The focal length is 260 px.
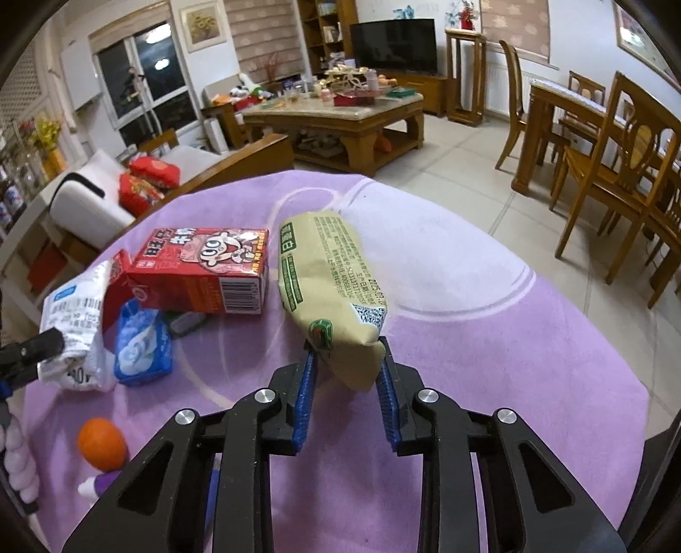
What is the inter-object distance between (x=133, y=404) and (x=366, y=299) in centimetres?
17.4

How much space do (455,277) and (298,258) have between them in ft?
0.317

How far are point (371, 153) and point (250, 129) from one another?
1323 mm

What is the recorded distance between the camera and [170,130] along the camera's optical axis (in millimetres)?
1950

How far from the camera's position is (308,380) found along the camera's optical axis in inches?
3.53

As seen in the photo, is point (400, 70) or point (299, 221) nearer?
point (299, 221)

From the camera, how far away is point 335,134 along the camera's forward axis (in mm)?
1469

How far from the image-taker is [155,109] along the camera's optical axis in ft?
6.951

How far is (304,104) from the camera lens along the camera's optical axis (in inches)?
63.83

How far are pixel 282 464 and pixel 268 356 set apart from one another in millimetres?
62

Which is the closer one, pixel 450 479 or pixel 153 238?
pixel 450 479

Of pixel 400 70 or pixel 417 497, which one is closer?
pixel 417 497

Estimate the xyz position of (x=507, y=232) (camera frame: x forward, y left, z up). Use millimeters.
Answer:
(1221, -907, 292)

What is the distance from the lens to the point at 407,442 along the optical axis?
6.4cm

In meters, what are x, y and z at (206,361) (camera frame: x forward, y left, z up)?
(0.144, 0.084, -0.047)

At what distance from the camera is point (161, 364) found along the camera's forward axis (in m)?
0.134

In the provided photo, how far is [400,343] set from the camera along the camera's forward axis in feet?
0.450
